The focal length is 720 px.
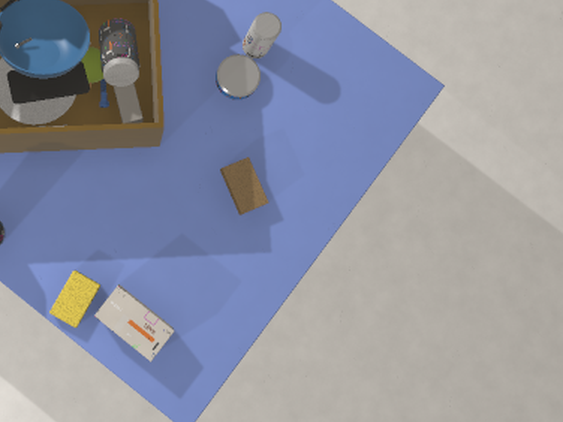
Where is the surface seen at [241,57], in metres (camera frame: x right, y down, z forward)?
(-0.076, -0.297, 1.380)

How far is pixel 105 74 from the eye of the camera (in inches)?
48.77

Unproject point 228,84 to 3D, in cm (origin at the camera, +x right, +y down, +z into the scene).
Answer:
(-10.2, -24.3, 137.2)

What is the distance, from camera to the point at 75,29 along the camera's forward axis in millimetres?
1255

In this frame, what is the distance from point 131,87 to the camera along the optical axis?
1.328m

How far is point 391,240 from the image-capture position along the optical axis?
88.36 inches

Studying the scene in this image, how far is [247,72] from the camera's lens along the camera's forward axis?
1.381 metres

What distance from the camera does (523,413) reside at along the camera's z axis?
229.1 cm

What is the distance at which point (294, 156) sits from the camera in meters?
1.426

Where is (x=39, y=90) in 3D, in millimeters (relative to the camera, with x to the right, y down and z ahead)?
(-429, -213, 1222)

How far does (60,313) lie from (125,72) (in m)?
0.457

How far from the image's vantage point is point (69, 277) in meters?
1.298

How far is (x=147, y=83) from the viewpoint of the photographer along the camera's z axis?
54.02 inches
